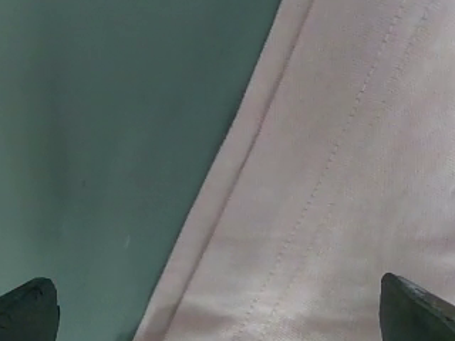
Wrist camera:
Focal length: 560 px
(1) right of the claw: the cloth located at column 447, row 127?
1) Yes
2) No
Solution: 1)
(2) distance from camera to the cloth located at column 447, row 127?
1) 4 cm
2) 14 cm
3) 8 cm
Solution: 2)
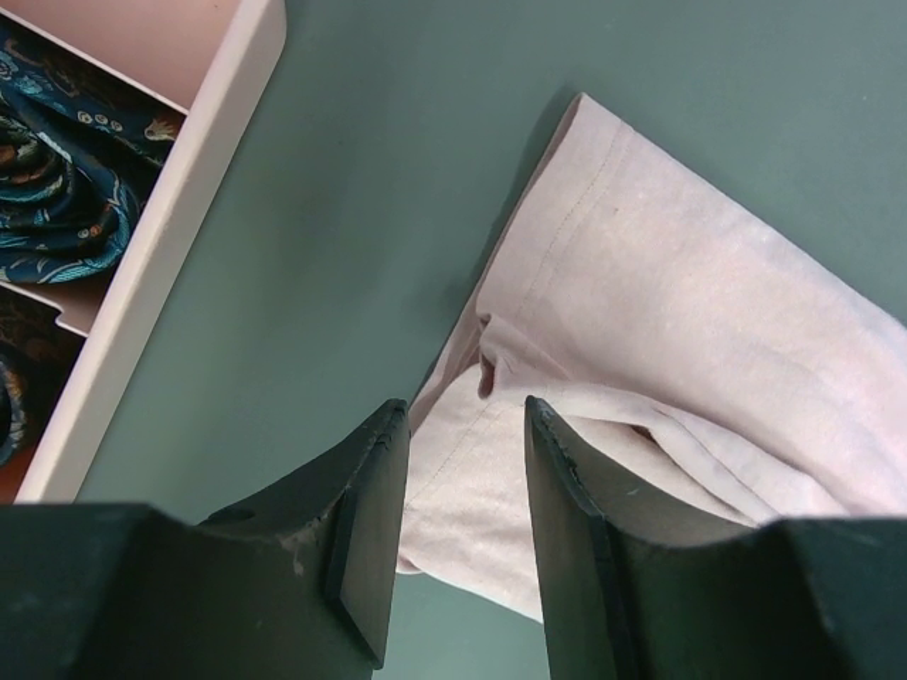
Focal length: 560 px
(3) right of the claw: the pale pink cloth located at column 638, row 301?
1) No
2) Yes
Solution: 2)
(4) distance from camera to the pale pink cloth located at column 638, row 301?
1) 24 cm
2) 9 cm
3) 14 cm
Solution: 1)
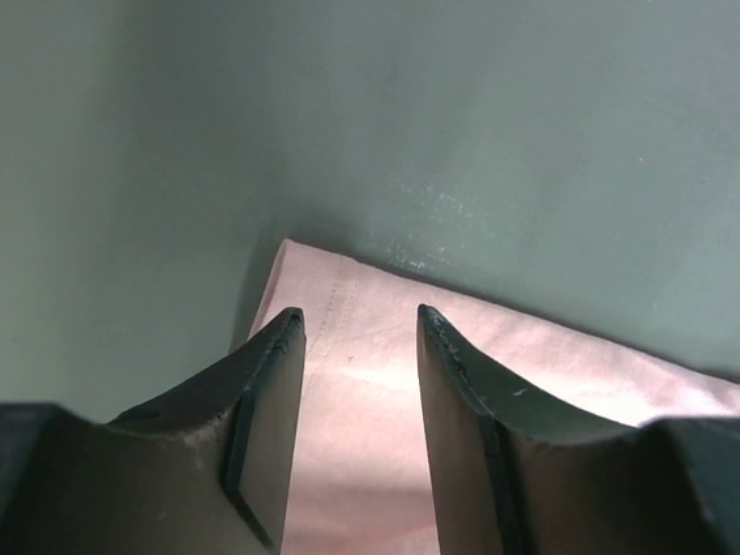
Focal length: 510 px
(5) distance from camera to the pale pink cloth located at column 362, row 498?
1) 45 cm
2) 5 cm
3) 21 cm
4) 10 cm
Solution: 3)
